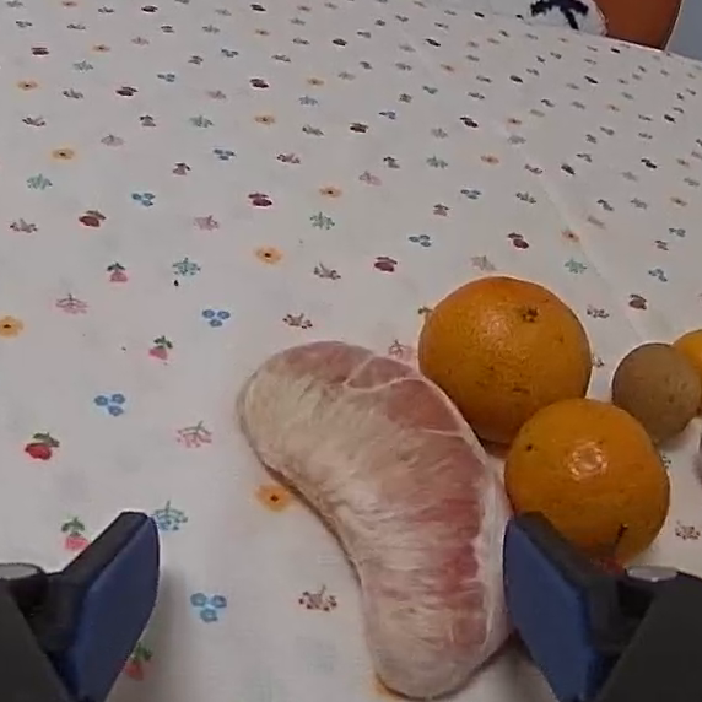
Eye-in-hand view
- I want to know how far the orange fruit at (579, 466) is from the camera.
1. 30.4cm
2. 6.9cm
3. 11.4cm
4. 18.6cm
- 4
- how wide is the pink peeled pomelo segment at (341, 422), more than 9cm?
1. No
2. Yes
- 1
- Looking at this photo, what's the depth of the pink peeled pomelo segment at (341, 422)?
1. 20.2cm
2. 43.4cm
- 1
